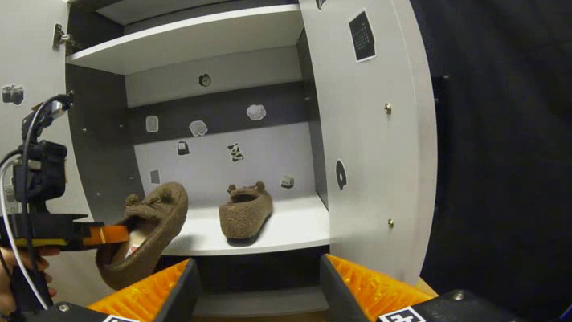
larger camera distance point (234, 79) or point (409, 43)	point (234, 79)
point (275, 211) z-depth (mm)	632
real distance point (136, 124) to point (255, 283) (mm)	635
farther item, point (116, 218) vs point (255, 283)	point (255, 283)
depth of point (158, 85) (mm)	662
